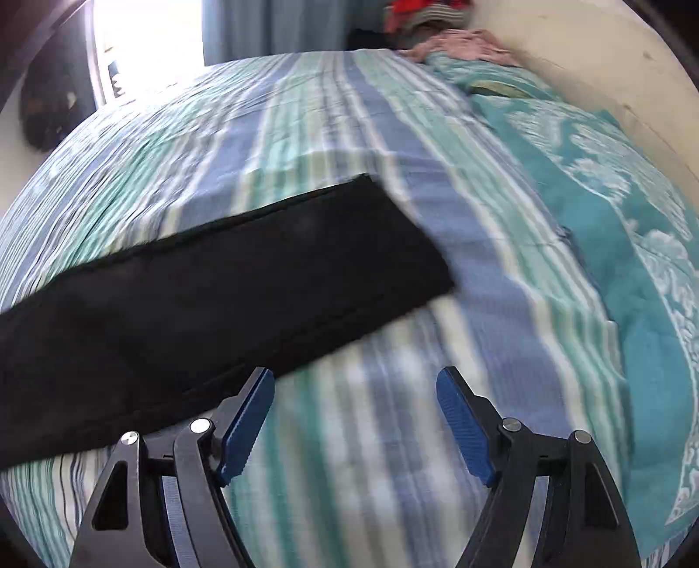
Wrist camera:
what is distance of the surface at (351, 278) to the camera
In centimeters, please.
15.4 cm
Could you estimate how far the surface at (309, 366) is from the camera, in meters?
0.126 m
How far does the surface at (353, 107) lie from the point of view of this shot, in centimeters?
31.7 cm
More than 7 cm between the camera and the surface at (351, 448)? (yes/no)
yes
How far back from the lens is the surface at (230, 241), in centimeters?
16.7 cm
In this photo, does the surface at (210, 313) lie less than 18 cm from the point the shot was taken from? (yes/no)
yes
